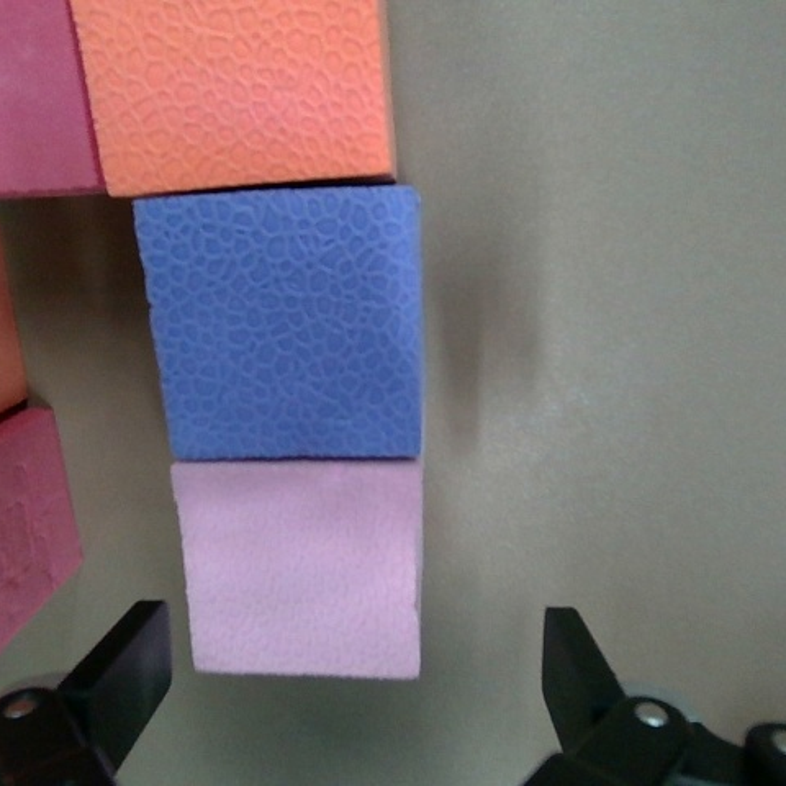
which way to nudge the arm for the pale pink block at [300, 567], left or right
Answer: I'm going with left.
